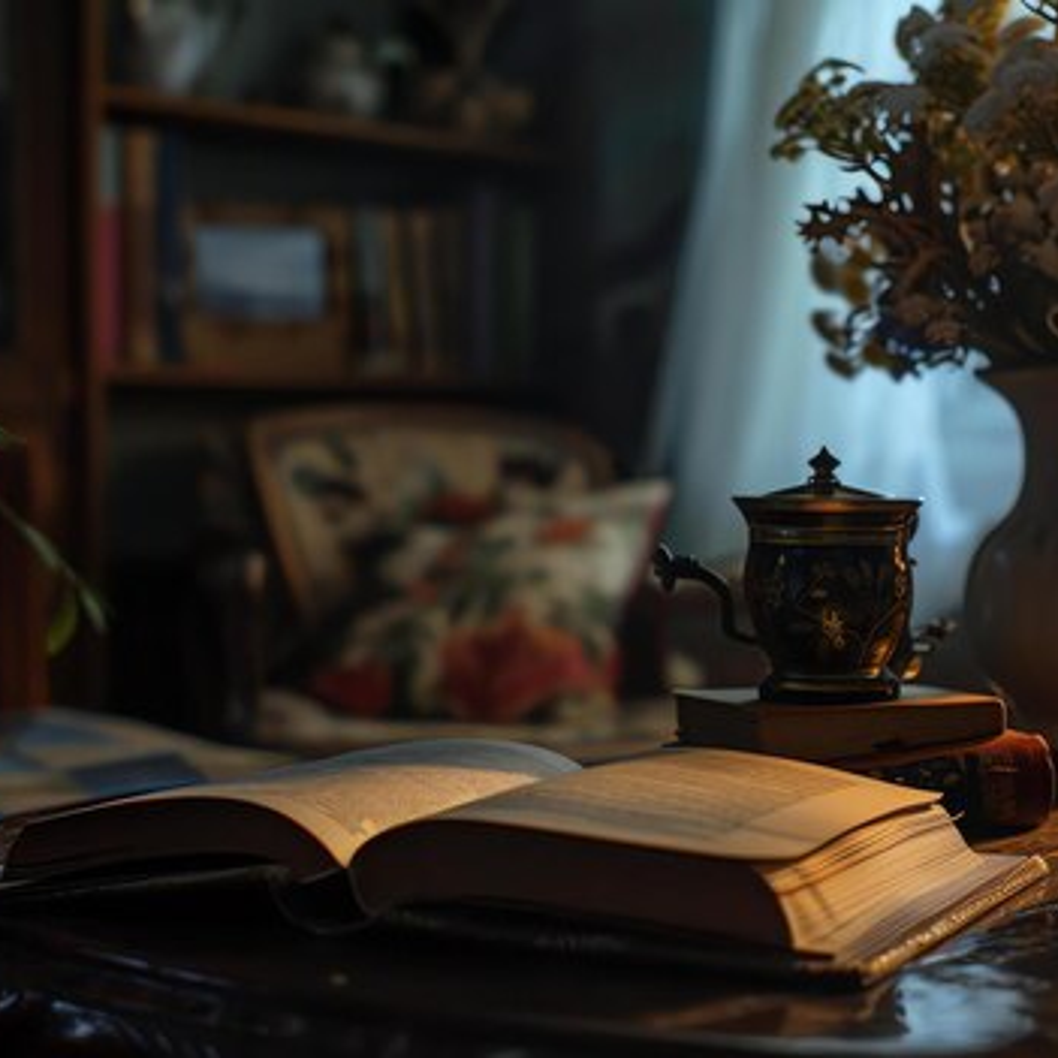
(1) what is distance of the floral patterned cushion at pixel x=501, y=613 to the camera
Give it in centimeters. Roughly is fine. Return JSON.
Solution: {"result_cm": 293}
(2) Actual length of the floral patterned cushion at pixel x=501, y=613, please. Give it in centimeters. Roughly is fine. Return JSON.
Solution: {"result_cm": 39}
